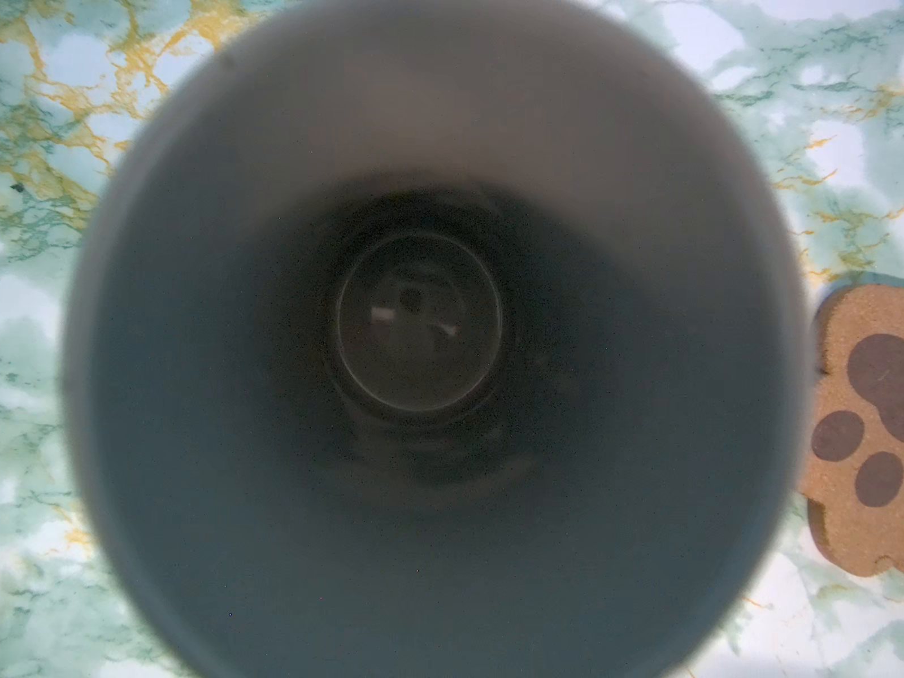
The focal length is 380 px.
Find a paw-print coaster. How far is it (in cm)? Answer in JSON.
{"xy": [870, 483], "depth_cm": 16.7}
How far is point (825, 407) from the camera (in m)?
0.167
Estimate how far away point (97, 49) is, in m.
0.165
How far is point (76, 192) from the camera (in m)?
0.164
